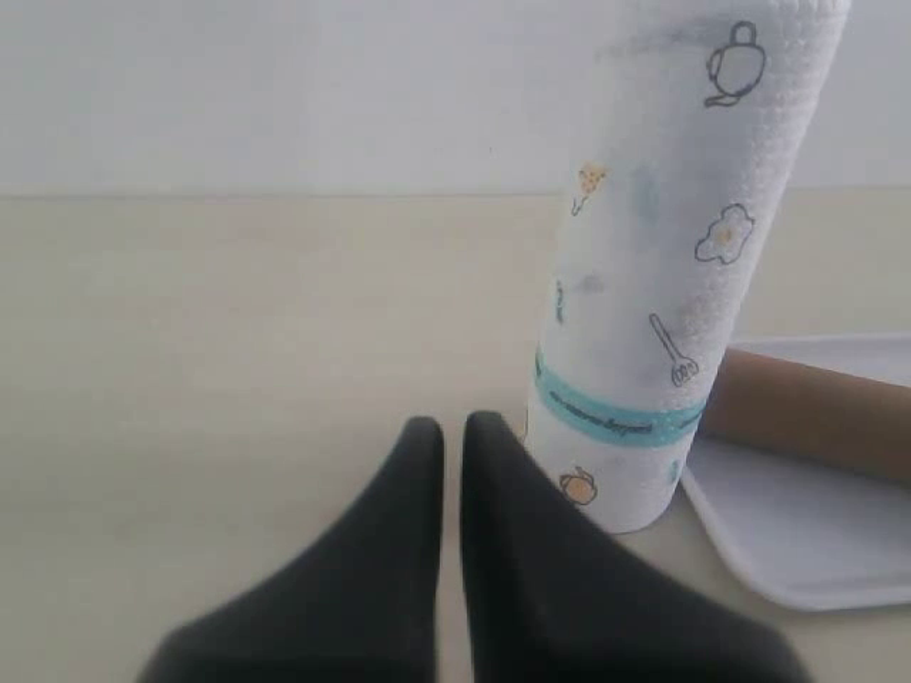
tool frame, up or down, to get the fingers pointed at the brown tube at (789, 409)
Down
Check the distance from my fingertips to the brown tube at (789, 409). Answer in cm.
Roughly 31.0 cm
